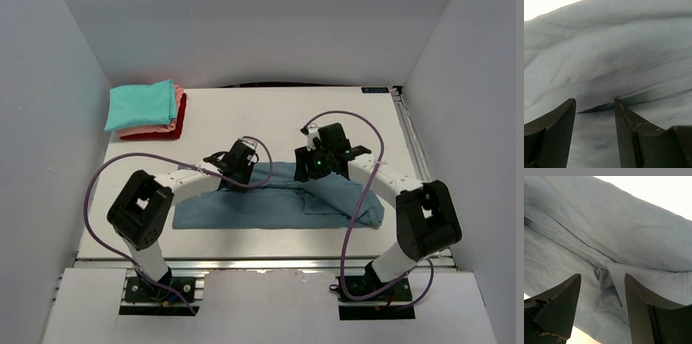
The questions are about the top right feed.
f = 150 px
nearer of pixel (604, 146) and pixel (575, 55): pixel (575, 55)
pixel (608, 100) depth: 167 mm
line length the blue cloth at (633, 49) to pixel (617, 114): 63 mm
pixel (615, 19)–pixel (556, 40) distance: 59 mm
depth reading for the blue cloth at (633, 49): 148 mm
